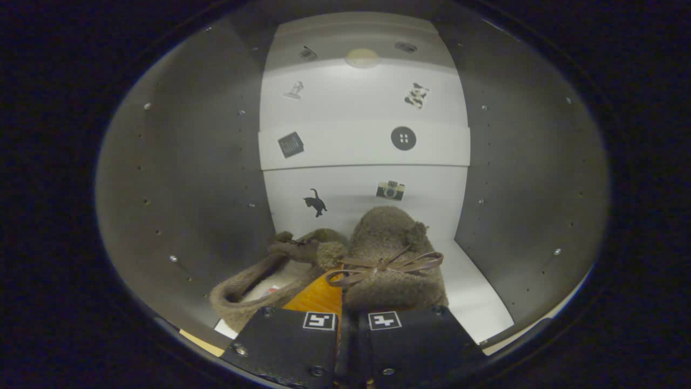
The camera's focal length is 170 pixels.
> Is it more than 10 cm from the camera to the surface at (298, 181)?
yes
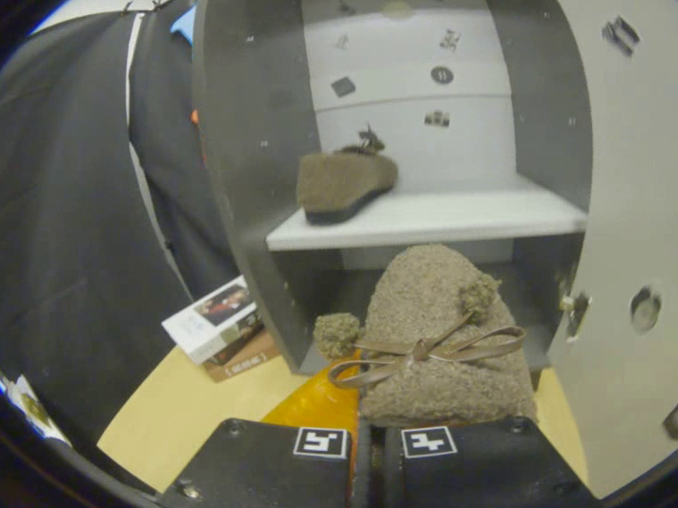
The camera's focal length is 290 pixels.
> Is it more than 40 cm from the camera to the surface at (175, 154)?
yes
